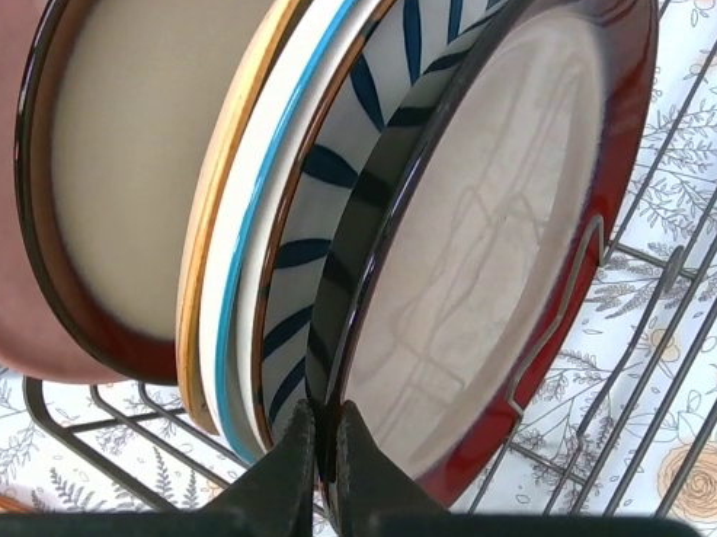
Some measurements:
Along the tool's pointing axis, how far past the tip is the tan plate located at x=274, y=31? (in cm) Answer: 5.1
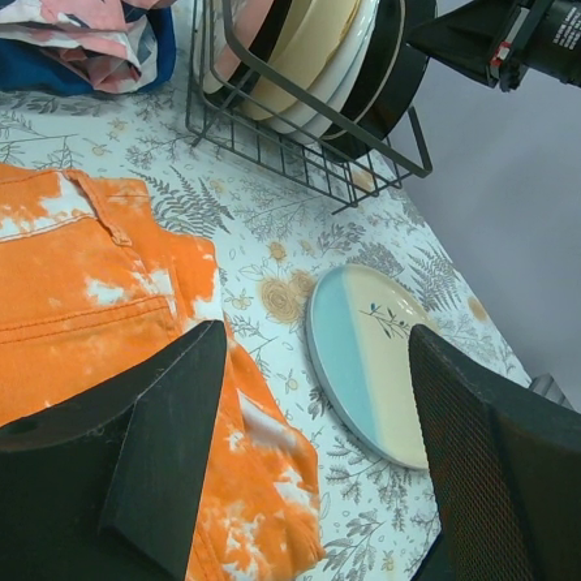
Along the tool's pointing axis, how far past the tip is the blue-and-cream plate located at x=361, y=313? (in cm) Answer: 20.8
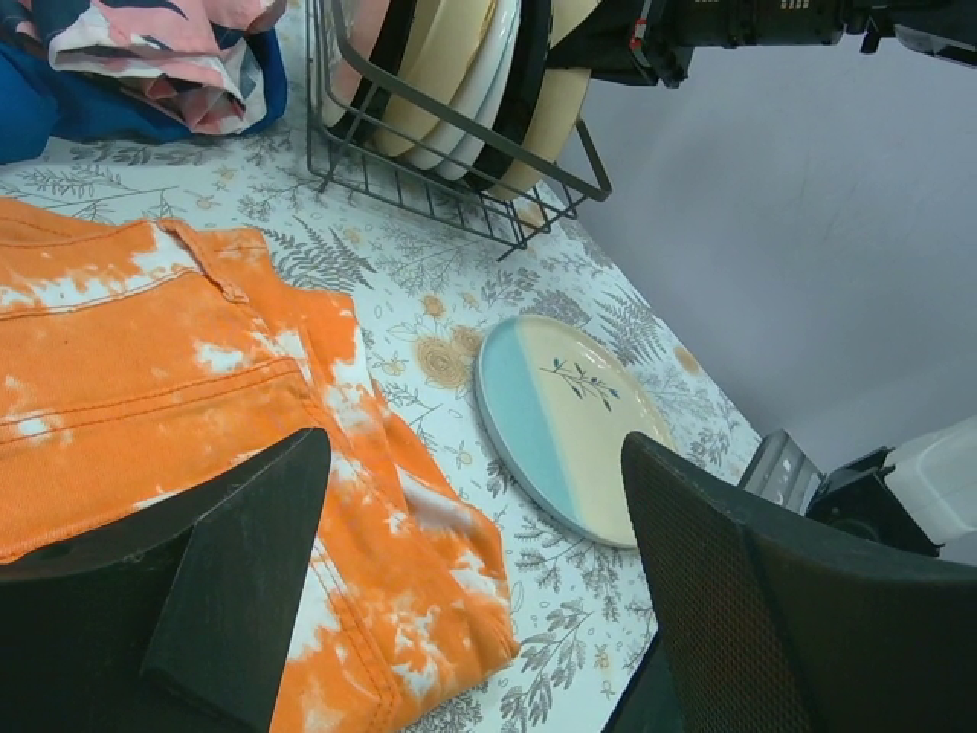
Along the tool's pointing axis, how far past the tip is the plate located at x=561, y=403? (in cm) Answer: 20.3
